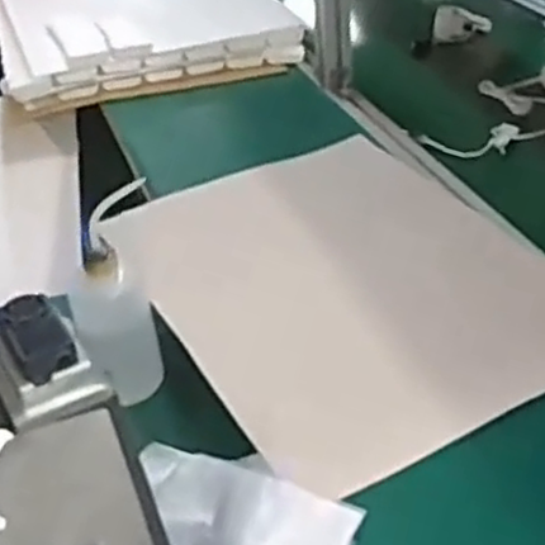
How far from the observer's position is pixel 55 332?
2.667ft

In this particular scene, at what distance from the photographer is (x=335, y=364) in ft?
3.045

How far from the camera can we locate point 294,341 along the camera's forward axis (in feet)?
3.111

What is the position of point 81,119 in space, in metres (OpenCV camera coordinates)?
(-0.294, -0.237, 1.416)

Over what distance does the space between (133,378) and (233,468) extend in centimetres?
19.6

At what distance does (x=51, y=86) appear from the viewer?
4.304 feet

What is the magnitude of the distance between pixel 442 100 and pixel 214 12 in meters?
0.492

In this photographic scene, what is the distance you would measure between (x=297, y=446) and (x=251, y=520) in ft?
0.582

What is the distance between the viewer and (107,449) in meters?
0.744

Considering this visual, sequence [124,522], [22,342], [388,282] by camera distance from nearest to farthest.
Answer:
1. [124,522]
2. [22,342]
3. [388,282]

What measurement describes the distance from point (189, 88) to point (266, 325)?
1.773 ft

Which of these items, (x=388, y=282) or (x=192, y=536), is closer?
(x=192, y=536)

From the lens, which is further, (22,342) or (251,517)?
(22,342)

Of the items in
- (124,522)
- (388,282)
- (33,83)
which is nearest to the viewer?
(124,522)

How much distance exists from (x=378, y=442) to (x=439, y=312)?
0.146 meters

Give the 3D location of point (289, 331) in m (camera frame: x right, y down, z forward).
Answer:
(0.018, 0.059, 0.956)

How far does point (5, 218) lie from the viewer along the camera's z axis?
4.557 feet

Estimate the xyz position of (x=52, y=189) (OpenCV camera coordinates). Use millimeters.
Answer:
(-330, -126, 1391)

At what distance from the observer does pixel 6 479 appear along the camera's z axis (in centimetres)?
73.9

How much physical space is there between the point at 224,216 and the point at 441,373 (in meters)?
0.306

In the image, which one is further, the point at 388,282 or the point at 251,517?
the point at 388,282

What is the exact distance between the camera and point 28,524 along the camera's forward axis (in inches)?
27.81

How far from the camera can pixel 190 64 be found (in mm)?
1361
